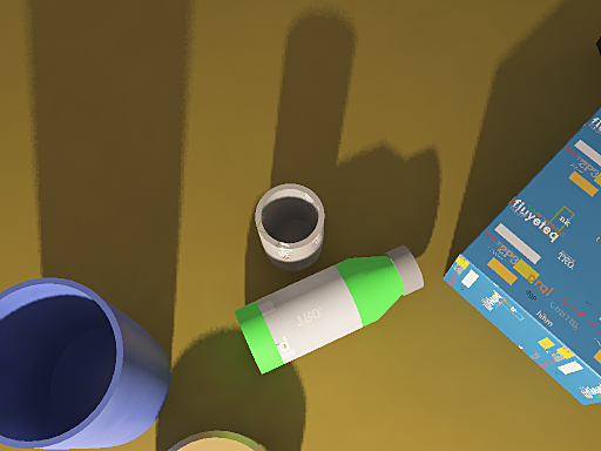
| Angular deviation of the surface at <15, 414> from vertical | 0 deg |
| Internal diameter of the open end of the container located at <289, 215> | 4cm |
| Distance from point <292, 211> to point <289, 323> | 9cm |
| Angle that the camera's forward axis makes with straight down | 19 deg |
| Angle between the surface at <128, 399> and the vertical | 0 deg |
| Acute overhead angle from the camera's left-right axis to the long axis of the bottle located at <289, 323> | 25 deg |
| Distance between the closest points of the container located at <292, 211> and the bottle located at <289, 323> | 1cm |
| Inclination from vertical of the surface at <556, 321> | 90 deg |
